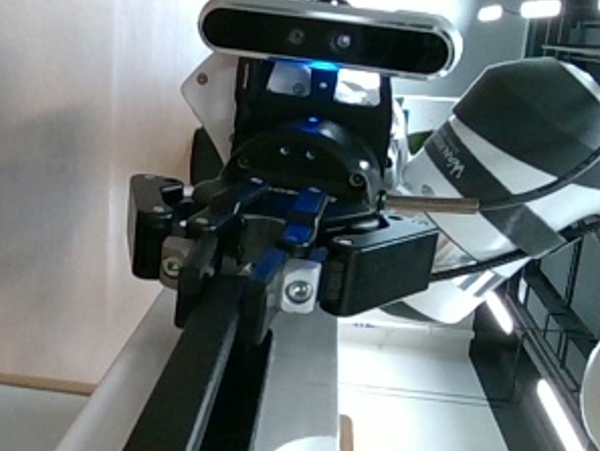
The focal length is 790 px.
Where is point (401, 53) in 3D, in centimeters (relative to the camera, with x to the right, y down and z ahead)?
(3.6, -6.3, 29.9)

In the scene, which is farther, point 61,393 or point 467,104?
point 467,104

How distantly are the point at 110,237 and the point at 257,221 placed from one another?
0.451m

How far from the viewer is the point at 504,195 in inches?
17.71

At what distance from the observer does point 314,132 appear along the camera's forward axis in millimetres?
306

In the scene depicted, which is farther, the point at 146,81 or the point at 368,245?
the point at 146,81

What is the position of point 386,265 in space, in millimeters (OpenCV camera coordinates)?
(31, 15, 301)

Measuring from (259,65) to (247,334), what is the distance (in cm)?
12.8

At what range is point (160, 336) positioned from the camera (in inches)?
9.83

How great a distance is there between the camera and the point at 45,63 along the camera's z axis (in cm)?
48.6

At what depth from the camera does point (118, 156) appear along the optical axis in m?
0.703

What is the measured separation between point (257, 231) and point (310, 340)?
1.63 inches

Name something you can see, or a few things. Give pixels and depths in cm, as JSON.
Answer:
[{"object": "bar", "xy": [190, 429], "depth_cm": 16.4}]

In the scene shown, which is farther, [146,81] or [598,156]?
[146,81]

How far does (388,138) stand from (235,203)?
83mm

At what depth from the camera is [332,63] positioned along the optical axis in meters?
0.302

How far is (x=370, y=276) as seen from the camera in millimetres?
293

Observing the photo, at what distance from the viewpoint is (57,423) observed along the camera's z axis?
35.7 cm
